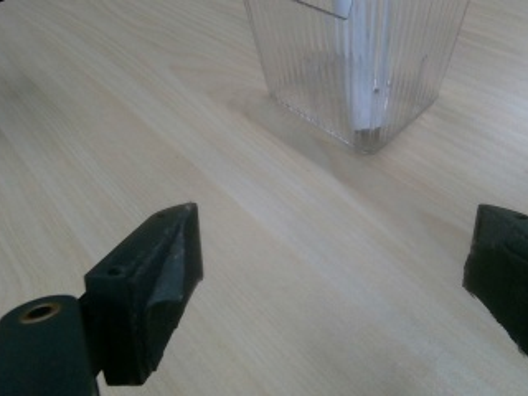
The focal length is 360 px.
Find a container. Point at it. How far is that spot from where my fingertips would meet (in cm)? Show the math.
Where the fingertips would meet: at (329, 225), depth ≈ 11.2 cm
Container: at (353, 53), depth ≈ 17.5 cm
Forward = object depth − fingertip depth = 17.5 − 11.2 = 6.3 cm
Right of the fingertips ≈ 1.7 cm
Down from the fingertips ≈ -7.9 cm
Straight-line distance = √(forward² + right² + down²) = √(6.3² + 1.7² + (-7.9)²) = 10.2 cm
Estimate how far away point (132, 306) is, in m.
0.065
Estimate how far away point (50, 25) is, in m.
0.362
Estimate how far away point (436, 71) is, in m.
0.220
